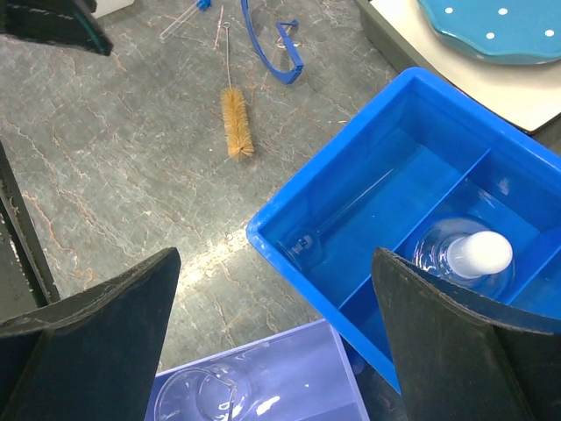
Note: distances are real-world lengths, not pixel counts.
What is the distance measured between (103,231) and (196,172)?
0.120m

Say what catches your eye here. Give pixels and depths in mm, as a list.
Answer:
- volumetric flask (346, 211): 333 mm
- white stopper (465, 258): 221 mm
- lavender bin (302, 373): 299 mm

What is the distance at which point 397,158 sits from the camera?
13.39 inches

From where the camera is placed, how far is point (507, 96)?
310 millimetres

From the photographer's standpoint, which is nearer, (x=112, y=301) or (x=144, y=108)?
(x=112, y=301)

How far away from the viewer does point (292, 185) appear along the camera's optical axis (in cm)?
26.6

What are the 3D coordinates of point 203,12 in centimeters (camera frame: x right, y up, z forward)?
(-9.8, 25.9, 44.3)

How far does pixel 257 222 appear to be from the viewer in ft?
0.854

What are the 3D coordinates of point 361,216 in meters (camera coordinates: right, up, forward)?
(0.080, -0.005, 0.330)

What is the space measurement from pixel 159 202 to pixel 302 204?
172 mm

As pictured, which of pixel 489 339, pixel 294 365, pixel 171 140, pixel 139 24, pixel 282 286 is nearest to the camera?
pixel 489 339

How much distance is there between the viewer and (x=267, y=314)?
32.2cm

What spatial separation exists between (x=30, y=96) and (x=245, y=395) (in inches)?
17.99

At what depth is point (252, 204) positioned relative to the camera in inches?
14.02

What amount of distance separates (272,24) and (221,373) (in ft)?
1.295

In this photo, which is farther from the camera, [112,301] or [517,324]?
[112,301]

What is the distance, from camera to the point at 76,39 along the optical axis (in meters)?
0.278

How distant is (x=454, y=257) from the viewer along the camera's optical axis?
23.6 cm
